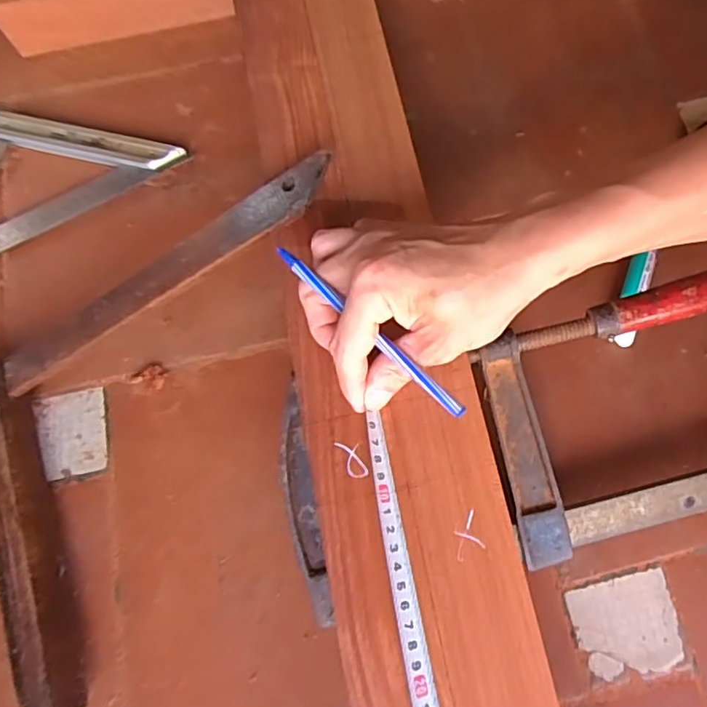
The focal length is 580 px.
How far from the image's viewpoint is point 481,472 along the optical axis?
32.3 cm

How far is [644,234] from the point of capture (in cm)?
26.9

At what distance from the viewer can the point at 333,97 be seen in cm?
43.5

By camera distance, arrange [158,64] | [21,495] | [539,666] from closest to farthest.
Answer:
[539,666]
[21,495]
[158,64]

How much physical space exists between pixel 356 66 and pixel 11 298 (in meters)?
0.338

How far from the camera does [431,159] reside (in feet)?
1.726

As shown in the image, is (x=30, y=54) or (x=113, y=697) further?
(x=30, y=54)

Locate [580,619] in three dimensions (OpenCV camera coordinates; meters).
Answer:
(0.158, 0.184, 0.369)

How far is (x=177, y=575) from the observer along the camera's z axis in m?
0.433

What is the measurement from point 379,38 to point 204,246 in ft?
0.666

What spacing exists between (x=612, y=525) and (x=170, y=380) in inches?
13.75

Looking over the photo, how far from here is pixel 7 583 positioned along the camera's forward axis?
425 millimetres

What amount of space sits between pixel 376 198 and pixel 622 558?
0.305 m

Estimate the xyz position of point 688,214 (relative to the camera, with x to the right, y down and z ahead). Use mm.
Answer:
(166, -68, 262)

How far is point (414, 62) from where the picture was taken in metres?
0.561

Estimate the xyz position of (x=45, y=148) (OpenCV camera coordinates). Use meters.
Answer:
(-0.263, -0.179, 0.587)

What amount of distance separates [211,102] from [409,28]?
20.1 cm

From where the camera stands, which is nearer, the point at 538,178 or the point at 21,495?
the point at 21,495

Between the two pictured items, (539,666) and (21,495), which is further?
(21,495)

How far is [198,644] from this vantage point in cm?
41.2

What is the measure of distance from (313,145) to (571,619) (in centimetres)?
37.3

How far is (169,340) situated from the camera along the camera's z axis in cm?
50.3

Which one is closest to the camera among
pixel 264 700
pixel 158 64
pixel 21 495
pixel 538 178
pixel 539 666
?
pixel 539 666
